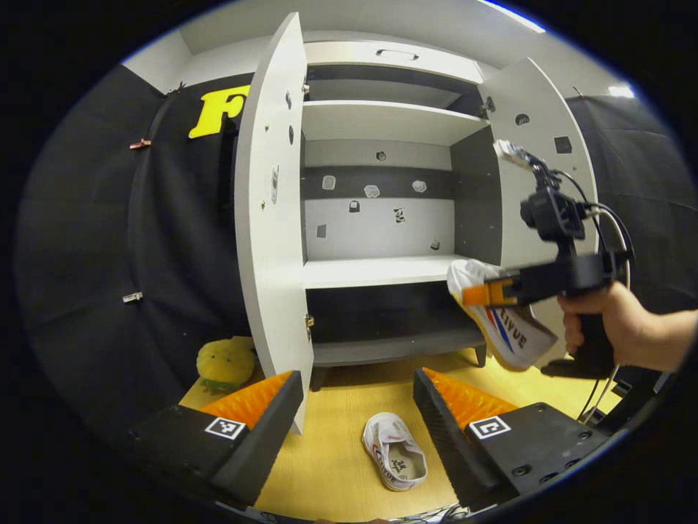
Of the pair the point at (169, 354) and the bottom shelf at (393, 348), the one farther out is the point at (169, 354).
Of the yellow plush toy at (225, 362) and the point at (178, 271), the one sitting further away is the point at (178, 271).
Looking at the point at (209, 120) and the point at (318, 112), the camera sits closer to the point at (318, 112).
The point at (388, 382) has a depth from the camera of 517 millimetres.
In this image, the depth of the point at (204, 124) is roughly 664 millimetres.
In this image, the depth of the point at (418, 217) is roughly 719 millimetres.
